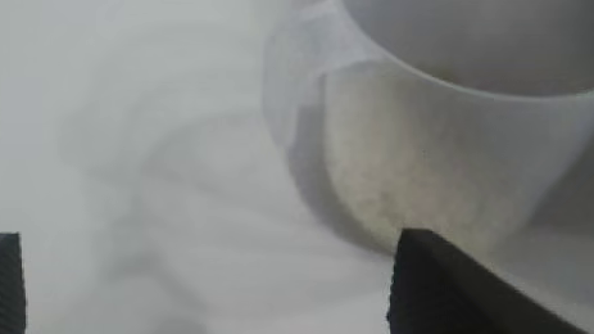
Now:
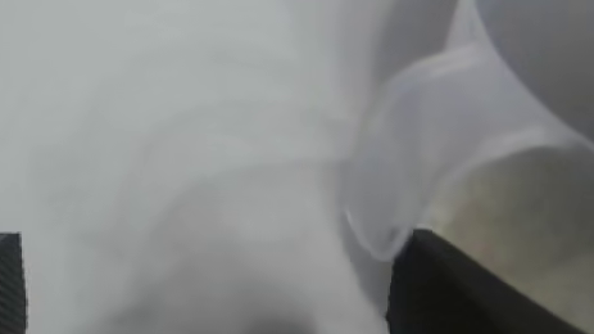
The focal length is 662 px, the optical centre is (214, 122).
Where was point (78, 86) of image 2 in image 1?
[81, 57]
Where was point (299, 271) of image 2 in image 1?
[252, 184]
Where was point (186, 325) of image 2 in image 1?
[166, 224]
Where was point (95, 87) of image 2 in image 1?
[94, 57]
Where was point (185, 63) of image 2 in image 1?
[166, 35]
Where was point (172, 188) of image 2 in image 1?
[155, 129]
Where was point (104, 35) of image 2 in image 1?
[101, 16]
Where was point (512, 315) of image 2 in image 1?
on the gripper
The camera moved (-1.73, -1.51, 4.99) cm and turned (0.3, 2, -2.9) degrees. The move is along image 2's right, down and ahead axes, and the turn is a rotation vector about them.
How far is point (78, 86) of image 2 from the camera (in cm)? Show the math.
Same point in image 1: (81, 57)
Lens distortion: small
With the camera's turn undone = (81, 57) rotated by (-0.3, -2, 2.9) degrees = (60, 53)
Shift in y = 53 - 86 = -33 px
Pixels from centre = 53 - 122 = -69 px
Depth = (focal length * move down - pixels from centre * move ahead) / shift = (662 * (-1.51) - (-69) * 4.99) / (-33) = (-999.62 - (-344.31)) / (-33) = -655.31 / (-33) = 19.9 cm
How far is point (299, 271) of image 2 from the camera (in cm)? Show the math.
Same point in image 1: (252, 184)
Lens distortion: small
With the camera's turn undone = (252, 184) rotated by (-0.3, -2, 2.9) degrees = (226, 189)
Shift in y = 189 - 271 = -82 px
Pixels from centre = 189 - 122 = 67 px
Depth = (focal length * move down - pixels from centre * move ahead) / shift = (662 * (-1.51) - 67 * 4.99) / (-82) = (-999.62 - 334.33) / (-82) = -1333.95 / (-82) = 16.3 cm
